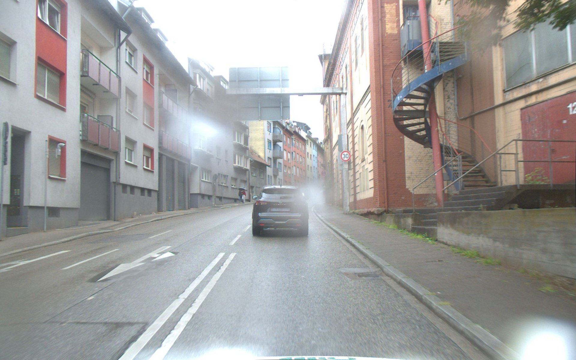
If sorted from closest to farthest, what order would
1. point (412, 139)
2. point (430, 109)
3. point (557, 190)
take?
point (557, 190) → point (430, 109) → point (412, 139)

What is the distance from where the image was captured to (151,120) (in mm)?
33215

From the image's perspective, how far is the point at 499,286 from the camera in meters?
7.04

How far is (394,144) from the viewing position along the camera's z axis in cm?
1980

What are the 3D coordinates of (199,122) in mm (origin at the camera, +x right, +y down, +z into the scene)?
(-8604, -4834, 44882)

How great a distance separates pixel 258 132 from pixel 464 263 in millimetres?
67789

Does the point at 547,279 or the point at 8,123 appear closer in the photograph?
the point at 547,279

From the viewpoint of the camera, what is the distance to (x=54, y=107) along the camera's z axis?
1885 centimetres

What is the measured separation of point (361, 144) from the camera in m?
24.6

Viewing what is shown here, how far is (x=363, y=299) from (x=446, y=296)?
3.82 ft

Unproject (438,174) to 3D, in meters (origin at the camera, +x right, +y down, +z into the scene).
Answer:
(5.10, -0.09, 16.95)

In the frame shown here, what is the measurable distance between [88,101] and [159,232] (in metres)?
8.77

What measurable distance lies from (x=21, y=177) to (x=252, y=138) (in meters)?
59.4

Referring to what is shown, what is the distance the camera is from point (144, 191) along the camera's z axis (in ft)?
103

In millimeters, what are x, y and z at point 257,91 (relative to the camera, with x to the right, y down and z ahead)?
(-2012, -4584, 27366)

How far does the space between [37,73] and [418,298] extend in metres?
16.2

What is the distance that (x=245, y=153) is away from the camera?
64377 millimetres

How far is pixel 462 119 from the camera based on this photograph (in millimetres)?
19503

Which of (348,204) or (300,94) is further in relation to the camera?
(348,204)

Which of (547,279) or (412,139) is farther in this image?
(412,139)

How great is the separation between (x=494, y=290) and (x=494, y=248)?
7.12ft

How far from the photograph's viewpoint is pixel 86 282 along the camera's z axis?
838cm

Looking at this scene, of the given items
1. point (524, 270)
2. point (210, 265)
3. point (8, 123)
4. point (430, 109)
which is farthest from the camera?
point (430, 109)
